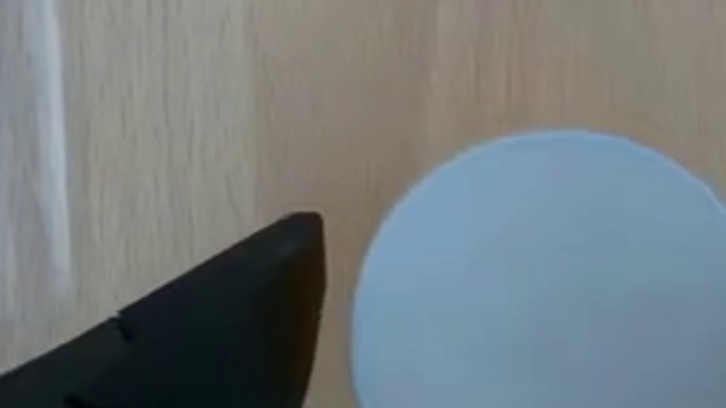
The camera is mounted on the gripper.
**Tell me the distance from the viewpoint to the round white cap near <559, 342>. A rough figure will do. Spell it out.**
Eighty-eight millimetres.

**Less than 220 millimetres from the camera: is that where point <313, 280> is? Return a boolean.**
True

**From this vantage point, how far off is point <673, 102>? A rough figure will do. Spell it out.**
One hundred fifty-one millimetres.

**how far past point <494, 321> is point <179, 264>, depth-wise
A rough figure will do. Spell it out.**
Seventy-three millimetres.

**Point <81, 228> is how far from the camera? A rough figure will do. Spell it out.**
One hundred sixty-three millimetres.

